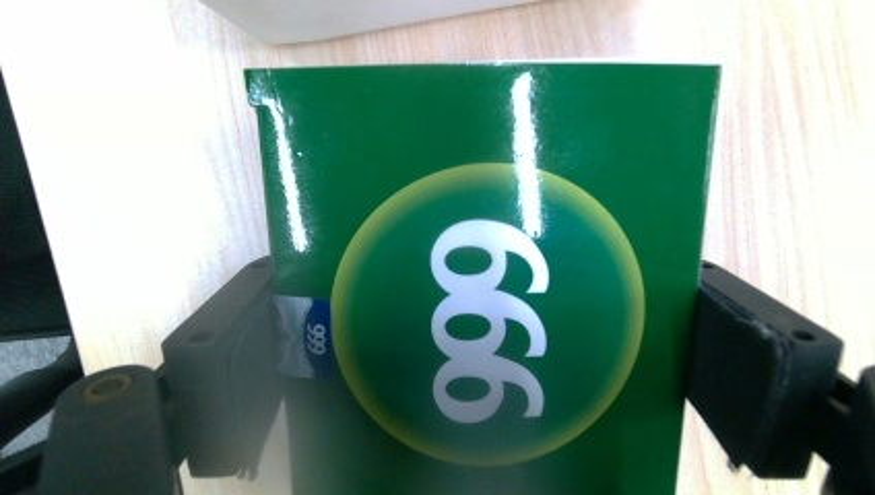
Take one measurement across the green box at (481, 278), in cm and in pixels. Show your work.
Physical size ~ 7.3 cm
Endpoints: (275, 278), (698, 278)
Apparent size = 698 - 275 = 423 px
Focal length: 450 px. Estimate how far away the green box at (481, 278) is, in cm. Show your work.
Depth = focal length * physical size / apparent size = 450 * 7.3 / 423 = 7.8 cm
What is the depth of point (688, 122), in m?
0.071
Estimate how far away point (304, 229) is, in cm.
7.6
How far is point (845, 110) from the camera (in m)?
0.167
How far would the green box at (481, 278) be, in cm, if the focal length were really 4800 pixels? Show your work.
Depth = focal length * physical size / apparent size = 4800 * 7.3 / 423 = 82.8 cm
